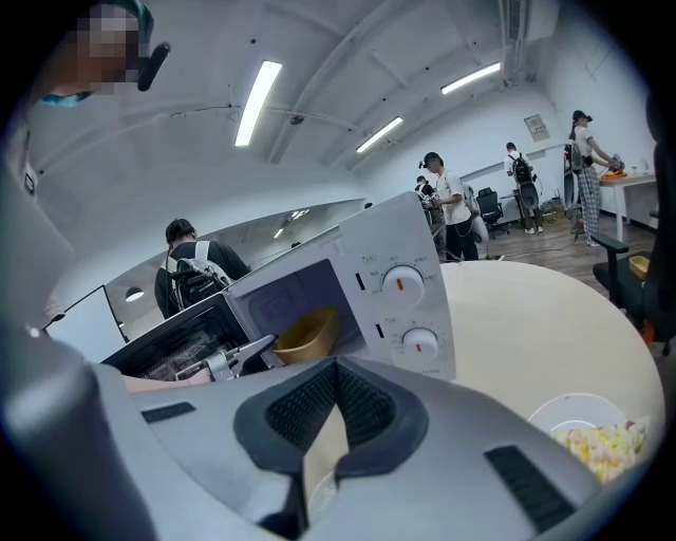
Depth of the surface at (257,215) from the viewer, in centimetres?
Around 271.8 cm.
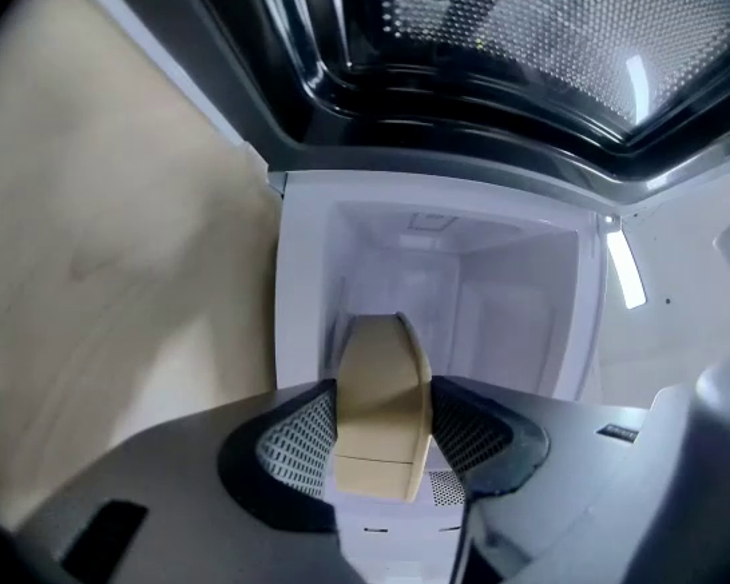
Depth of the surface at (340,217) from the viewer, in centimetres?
Around 13.6 cm.
